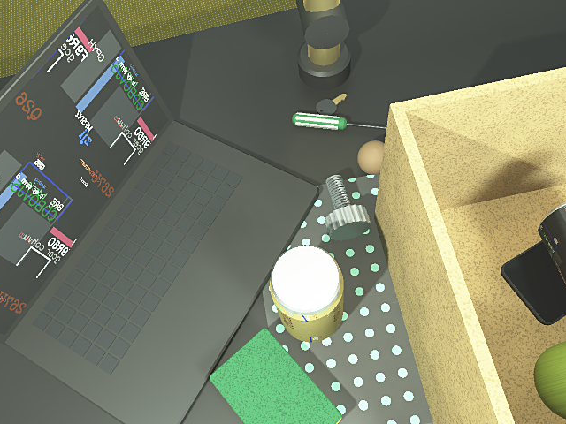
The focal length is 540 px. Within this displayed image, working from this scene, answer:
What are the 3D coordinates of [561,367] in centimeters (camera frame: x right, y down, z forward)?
(24.5, 13.8, 46.9)

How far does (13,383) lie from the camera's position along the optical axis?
0.581m

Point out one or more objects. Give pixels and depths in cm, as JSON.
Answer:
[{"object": "laptop", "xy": [102, 228], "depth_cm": 63.6}, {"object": "bolt", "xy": [345, 214], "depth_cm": 57.5}, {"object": "screwdriver", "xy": [325, 122], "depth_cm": 66.7}]

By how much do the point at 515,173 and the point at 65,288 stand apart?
50.7 centimetres

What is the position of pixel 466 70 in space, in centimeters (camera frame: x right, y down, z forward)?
(24.0, -18.6, 69.8)

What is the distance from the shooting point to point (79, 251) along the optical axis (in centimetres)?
62.6

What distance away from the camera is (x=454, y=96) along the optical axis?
42.0 cm

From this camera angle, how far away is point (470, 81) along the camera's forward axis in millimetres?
689

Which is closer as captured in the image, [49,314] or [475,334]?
[475,334]

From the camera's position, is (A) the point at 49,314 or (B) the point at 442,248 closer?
(B) the point at 442,248

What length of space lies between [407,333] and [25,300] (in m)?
0.414

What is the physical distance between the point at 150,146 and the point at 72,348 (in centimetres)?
25.5

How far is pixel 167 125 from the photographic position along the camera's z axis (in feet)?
2.253

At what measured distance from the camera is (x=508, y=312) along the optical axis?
0.558 metres

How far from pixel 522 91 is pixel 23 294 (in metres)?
0.531

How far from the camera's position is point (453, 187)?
564 mm

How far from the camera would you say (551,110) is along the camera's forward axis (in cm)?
46.0
